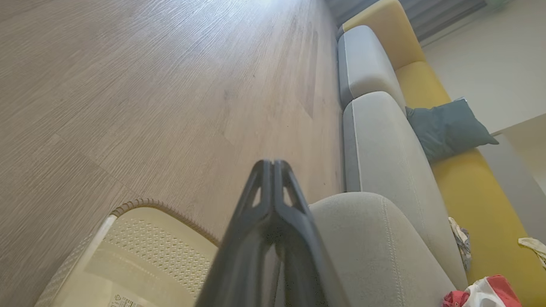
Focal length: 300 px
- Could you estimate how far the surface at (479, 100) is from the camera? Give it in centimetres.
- about 235.8 centimetres
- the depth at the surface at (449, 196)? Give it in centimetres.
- about 163.6 centimetres
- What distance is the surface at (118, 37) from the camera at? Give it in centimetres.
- about 67.1 centimetres
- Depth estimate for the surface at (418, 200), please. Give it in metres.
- about 1.132 metres
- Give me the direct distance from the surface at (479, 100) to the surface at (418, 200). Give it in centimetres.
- about 179.7 centimetres
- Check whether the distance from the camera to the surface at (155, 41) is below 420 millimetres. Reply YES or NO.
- NO
